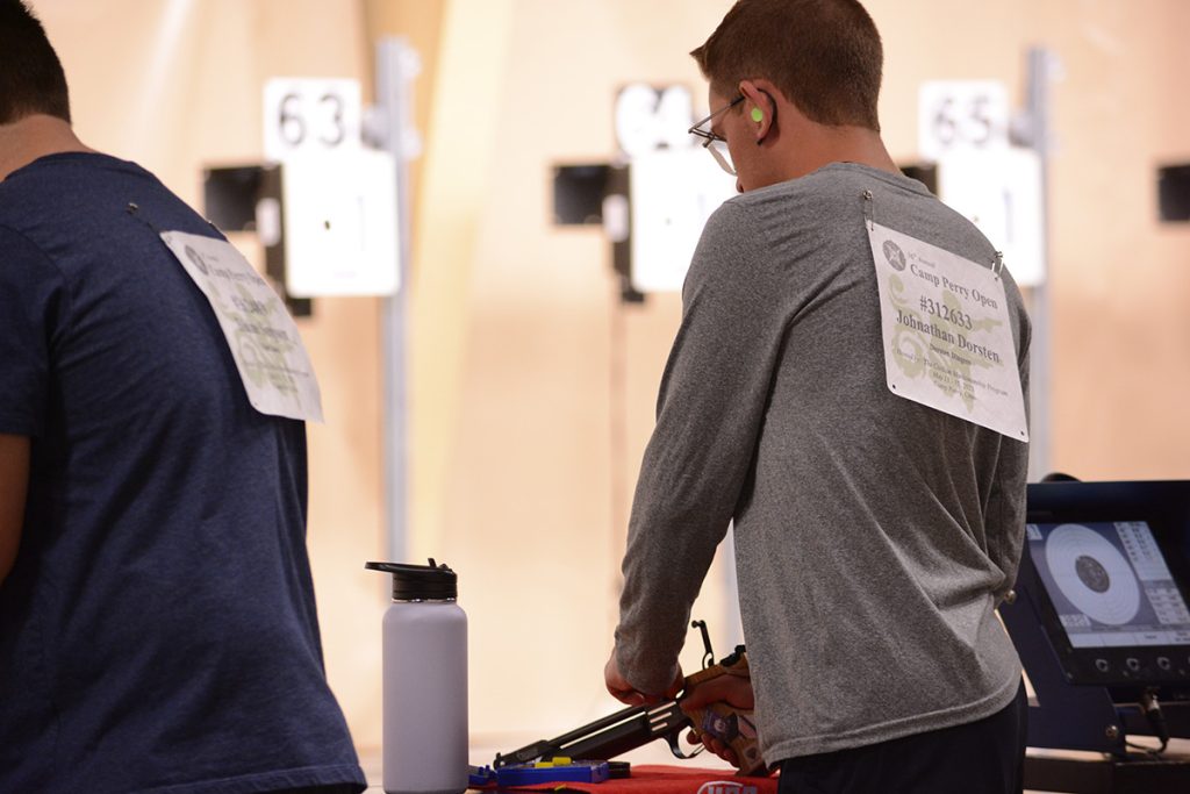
Operator: In this picture, how far from the camera is the competitor bib at pixel (946, 334) (metres)?
Robot: ~2.57 m
Operator: Estimate the camera's range to point (416, 679). Measure in metres.
Robot: ~2.67 m
Operator: how about the black bottle lid, is it farther than 6 m from the camera
Write 1 for yes and 0 for no.
Robot: 0
Operator: the gray long-sleeve shirt further than 1.1 m from cam
Write 1 for yes and 0 for no.
Robot: 1
Operator: Along the viewing direction, how far away is the eyeglasses (metres)?
Robot: ~2.68 m
Operator: Report the depth value at point (758, 335). Measure in metres.
Robot: ~2.49 m
